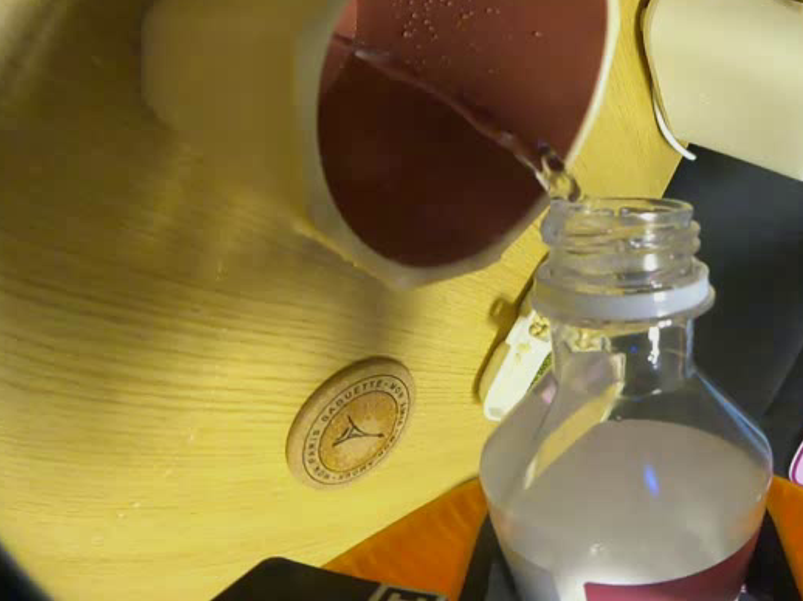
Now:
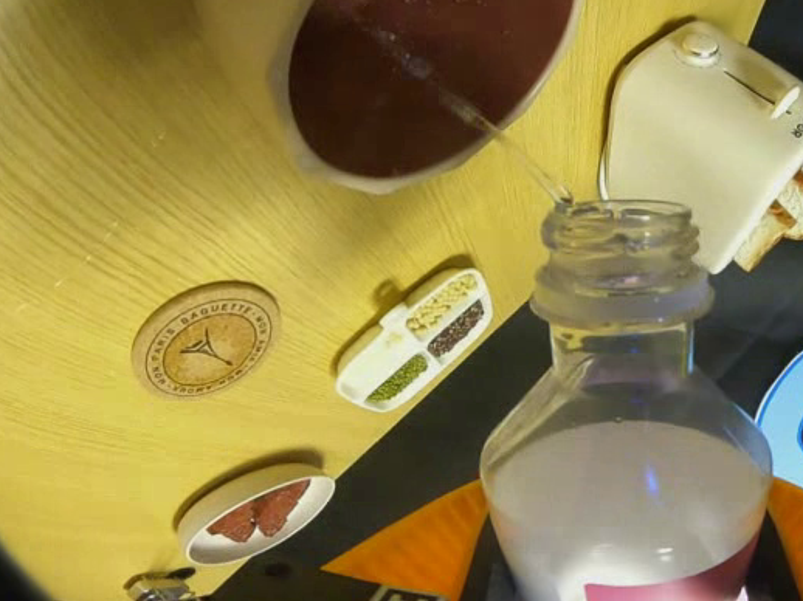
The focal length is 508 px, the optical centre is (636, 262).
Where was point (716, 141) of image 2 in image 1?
[765, 56]
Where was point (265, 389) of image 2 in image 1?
[421, 442]
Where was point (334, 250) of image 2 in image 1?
[435, 293]
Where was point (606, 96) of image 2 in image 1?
[638, 44]
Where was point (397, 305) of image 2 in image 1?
[517, 318]
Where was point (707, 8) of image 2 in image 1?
out of view
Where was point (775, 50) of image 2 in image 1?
out of view
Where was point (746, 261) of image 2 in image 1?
out of view
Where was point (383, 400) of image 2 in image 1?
hidden
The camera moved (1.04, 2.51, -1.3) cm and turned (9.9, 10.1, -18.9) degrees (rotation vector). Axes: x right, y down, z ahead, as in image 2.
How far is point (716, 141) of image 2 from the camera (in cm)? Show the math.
Same point in image 1: (765, 56)
Lens distortion: too large to triangulate
Estimated depth ≈ 35.6 cm
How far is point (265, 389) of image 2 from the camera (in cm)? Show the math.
Same point in image 1: (421, 442)
Lens distortion: too large to triangulate
Estimated depth ≈ 24.8 cm
